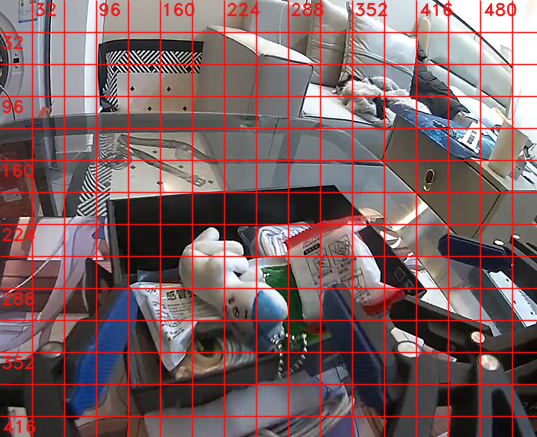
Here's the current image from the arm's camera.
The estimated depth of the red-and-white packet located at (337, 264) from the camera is 17.0 centimeters.
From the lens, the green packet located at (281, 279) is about 19.1 centimeters away.
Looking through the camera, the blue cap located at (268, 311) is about 13.8 centimeters away.
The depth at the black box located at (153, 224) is 19.3 centimeters.
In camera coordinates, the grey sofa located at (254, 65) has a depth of 82.5 centimeters.
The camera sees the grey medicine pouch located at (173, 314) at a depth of 17.2 centimeters.
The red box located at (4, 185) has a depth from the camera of 24.8 centimeters.
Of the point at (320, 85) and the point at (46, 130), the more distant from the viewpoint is the point at (320, 85).
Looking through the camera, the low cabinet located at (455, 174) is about 69.0 centimeters away.
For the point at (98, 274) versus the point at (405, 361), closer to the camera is the point at (405, 361).
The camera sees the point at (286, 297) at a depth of 18.3 centimeters.
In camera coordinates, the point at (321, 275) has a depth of 17.5 centimeters.
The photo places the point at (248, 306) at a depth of 14.2 centimeters.
